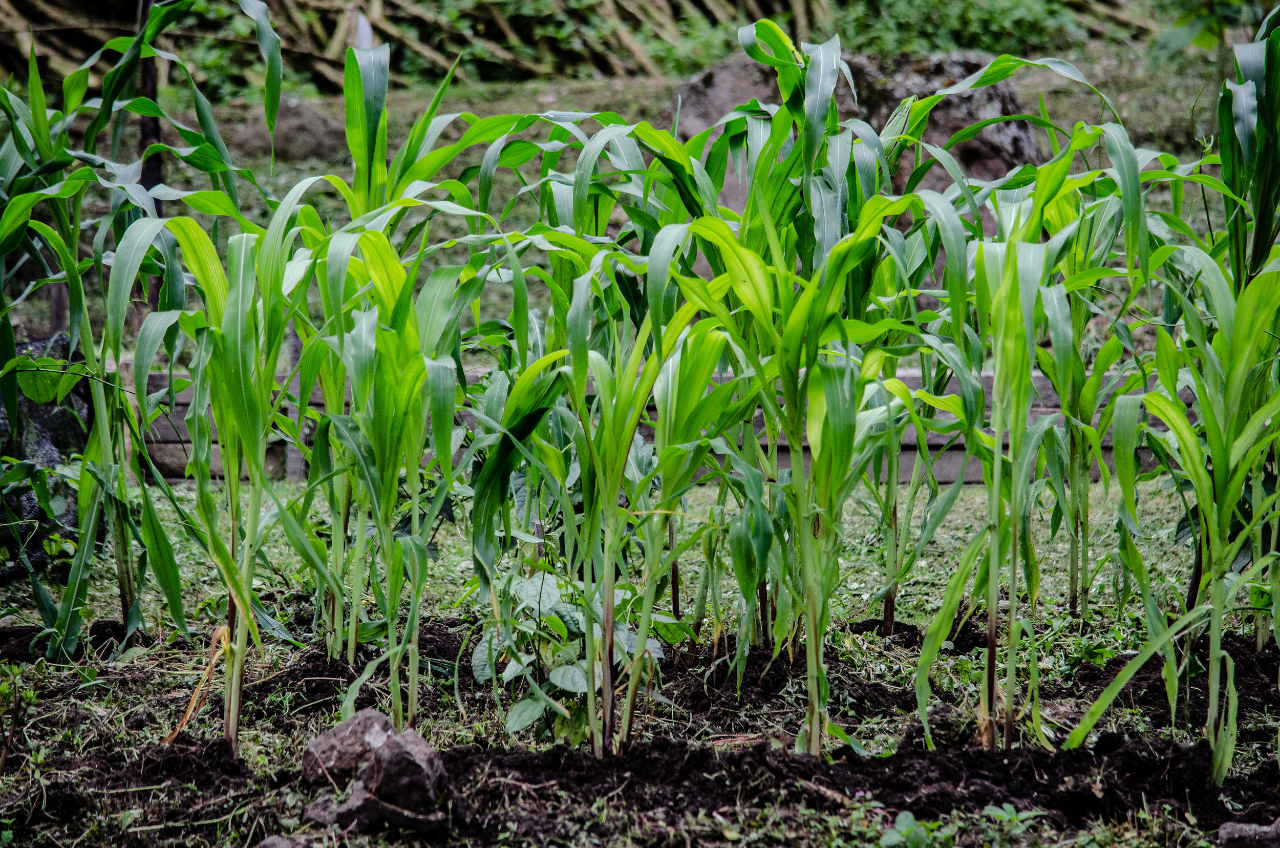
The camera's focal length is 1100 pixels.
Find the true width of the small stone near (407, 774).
roughly 0.14 metres
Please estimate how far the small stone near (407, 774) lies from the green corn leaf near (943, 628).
roughly 0.98 metres
